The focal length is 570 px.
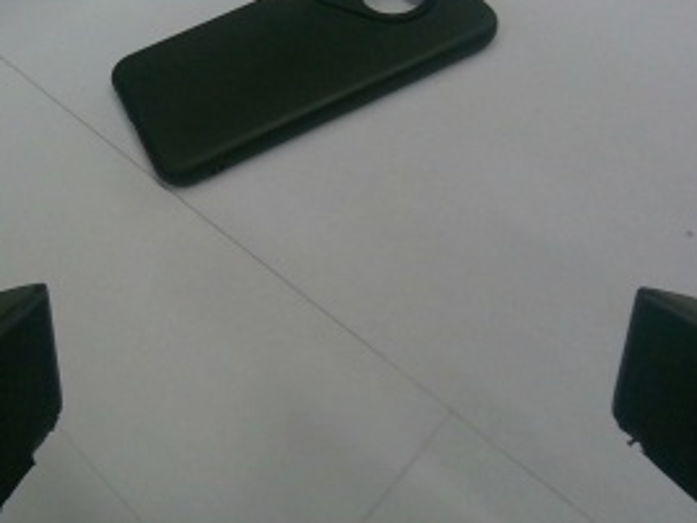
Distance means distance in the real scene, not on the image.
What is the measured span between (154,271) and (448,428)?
0.121m

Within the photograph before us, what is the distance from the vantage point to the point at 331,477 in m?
0.179

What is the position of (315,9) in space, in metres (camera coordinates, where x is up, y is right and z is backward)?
(0.117, -0.016, -0.264)

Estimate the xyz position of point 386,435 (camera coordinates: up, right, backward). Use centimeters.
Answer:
(-5.7, 1.2, -18.5)

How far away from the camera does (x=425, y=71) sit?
253 millimetres

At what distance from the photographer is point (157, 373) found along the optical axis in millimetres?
194

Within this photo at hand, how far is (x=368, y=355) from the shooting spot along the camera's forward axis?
0.648ft

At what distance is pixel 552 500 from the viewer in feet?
0.581

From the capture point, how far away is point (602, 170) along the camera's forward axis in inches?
9.17

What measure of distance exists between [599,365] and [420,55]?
0.144 meters

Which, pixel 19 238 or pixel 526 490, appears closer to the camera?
pixel 526 490

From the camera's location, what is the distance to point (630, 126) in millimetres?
243

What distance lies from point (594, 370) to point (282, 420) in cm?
10.4

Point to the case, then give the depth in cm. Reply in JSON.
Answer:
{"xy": [305, 63], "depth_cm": 24.8}

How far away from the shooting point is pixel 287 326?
202 mm

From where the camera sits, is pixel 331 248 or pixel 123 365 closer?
pixel 123 365

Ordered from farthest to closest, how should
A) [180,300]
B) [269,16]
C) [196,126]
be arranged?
[269,16] → [196,126] → [180,300]

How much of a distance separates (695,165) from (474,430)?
13.8 centimetres
